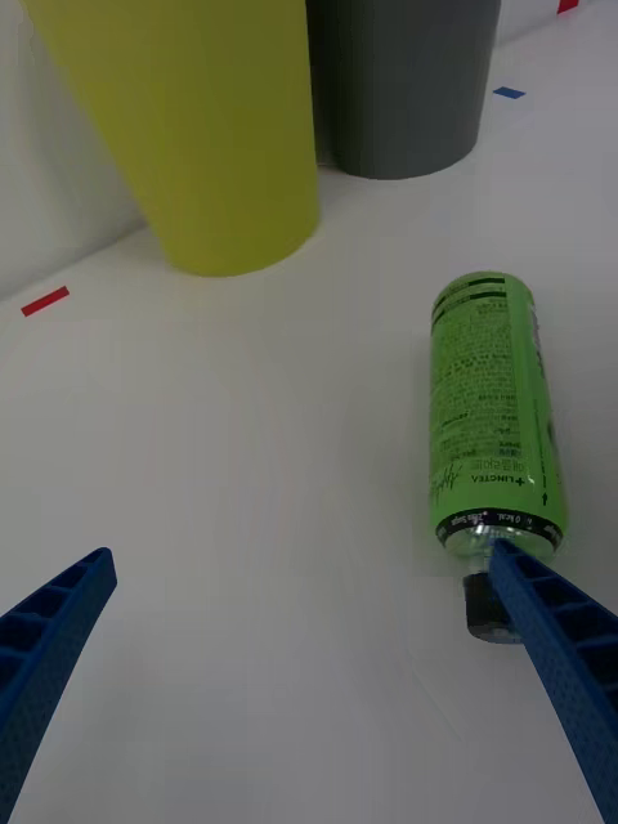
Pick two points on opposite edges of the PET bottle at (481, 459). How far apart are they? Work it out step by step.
Actual span ≈ 6.0 cm
Opposite edges: (429, 468), (556, 448)
Apparent span = sqrt((556 - 429)^2 + (468 - 448)^2) = 129 px
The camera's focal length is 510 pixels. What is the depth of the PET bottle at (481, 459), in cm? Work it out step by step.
Depth = focal length * actual span / apparent span = 510 * 6.0 / 129 = 23.7 cm
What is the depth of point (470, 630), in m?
0.21
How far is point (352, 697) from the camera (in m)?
0.23
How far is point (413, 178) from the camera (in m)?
0.52
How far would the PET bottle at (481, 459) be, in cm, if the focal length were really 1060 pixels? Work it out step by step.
Depth = focal length * actual span / apparent span = 1060 * 6.0 / 129 = 49.3 cm
